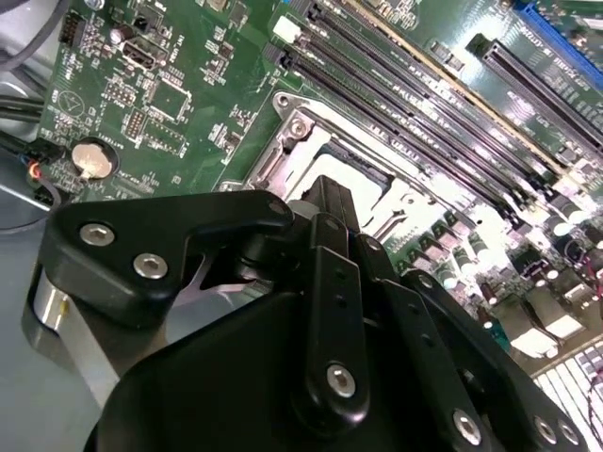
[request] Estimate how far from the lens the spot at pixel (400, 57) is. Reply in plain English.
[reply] I'd say 16.0 centimeters.
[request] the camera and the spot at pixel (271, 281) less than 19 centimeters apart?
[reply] yes
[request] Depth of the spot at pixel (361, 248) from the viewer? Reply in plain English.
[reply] Somewhere near 12.3 centimeters.
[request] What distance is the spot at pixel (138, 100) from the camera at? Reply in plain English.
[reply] That's 17.8 centimeters.
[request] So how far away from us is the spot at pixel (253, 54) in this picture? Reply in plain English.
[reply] 16.4 centimeters.
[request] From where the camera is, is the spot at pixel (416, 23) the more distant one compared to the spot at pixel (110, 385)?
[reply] yes
